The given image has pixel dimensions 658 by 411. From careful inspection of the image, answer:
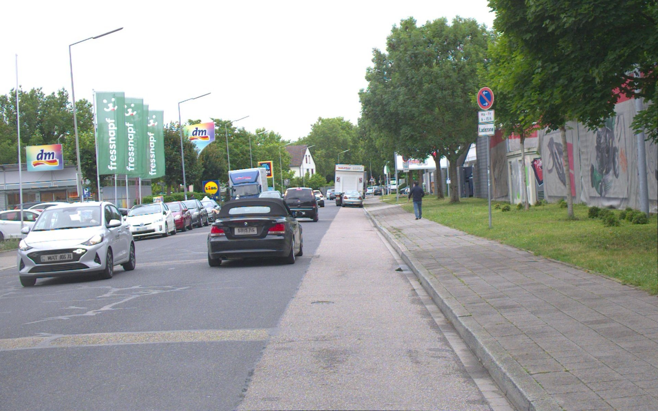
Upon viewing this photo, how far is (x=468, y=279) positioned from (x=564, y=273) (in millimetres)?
1371

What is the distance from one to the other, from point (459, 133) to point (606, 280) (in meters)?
49.8

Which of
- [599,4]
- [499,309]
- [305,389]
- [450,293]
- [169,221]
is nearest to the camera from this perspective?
[305,389]

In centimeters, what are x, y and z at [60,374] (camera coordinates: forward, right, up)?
(975, -221, -143)

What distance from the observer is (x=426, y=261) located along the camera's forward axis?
71.7 ft

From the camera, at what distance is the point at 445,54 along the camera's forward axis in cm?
6244

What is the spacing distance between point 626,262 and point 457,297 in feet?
12.1

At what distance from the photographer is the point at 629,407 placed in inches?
286

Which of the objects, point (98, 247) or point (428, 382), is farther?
point (98, 247)

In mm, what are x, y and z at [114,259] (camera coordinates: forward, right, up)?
(21915, -3965, -1075)

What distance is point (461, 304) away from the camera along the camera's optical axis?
45.4 feet

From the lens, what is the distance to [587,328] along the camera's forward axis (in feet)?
35.7

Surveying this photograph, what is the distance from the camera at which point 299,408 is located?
8.13 meters

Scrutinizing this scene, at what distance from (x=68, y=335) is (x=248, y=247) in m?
10.0

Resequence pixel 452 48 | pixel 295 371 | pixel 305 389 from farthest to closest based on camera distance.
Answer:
1. pixel 452 48
2. pixel 295 371
3. pixel 305 389

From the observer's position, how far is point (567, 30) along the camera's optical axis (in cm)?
1969

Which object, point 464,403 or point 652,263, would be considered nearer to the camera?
point 464,403

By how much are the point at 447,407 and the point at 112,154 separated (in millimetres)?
49939

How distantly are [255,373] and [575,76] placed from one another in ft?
40.4

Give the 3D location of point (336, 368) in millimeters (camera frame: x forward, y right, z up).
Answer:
(9982, 79, -1410)

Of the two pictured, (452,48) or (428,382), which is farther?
(452,48)

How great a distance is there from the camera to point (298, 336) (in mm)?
11948

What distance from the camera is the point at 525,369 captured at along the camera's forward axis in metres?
8.92
